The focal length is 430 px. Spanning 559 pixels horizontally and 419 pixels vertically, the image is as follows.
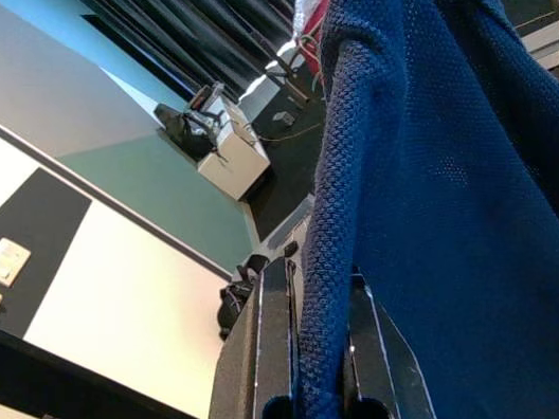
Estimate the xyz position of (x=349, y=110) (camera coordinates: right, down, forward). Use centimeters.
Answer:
(1.3, -1.8, 7.9)

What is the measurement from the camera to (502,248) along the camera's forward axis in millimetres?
122

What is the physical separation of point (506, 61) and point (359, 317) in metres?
0.079

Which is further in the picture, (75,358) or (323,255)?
(75,358)

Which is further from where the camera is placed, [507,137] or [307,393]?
[507,137]

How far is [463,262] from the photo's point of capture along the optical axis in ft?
0.394

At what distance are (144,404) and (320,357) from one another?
1029mm

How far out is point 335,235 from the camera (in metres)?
0.074

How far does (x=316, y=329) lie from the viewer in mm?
72

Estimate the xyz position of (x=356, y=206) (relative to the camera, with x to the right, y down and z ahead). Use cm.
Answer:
(1.4, 0.0, 7.6)

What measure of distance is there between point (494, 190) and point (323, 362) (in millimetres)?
76

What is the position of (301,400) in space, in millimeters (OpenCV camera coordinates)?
(3, 30, 67)

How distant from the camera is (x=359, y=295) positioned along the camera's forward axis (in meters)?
0.079

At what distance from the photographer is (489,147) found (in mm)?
114

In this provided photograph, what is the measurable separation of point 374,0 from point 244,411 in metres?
0.077

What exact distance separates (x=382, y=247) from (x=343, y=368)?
43mm

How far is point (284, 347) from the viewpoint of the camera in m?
0.069

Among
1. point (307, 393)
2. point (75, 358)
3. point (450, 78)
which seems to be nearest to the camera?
point (307, 393)

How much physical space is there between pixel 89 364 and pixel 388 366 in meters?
1.019

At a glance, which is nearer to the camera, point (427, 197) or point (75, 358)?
point (427, 197)

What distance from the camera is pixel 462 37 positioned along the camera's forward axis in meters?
0.110

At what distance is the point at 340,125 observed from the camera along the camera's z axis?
7.8cm

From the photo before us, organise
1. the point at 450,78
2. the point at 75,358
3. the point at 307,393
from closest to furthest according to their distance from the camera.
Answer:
the point at 307,393, the point at 450,78, the point at 75,358
